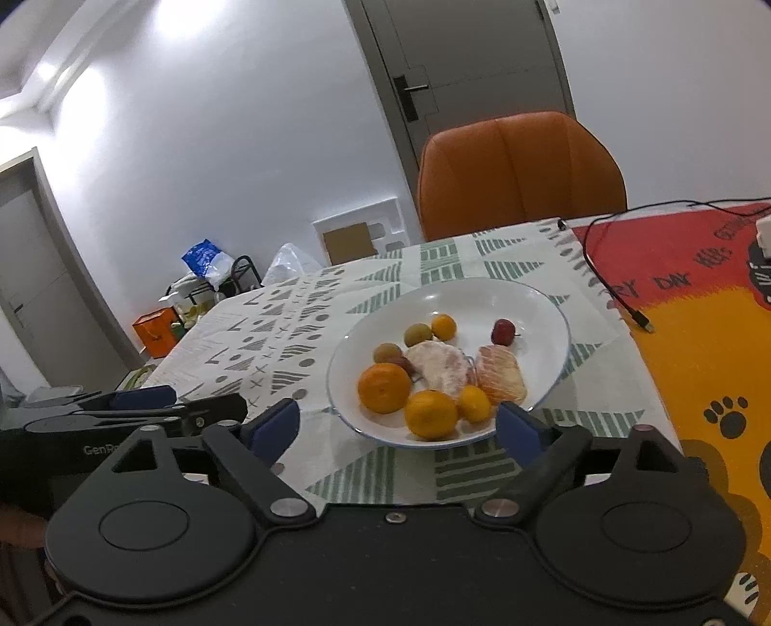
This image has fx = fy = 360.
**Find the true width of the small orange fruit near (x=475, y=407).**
24 millimeters.

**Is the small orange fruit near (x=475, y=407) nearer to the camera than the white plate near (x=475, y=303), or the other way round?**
The small orange fruit.

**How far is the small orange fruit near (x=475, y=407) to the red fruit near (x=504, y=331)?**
87 millimeters.

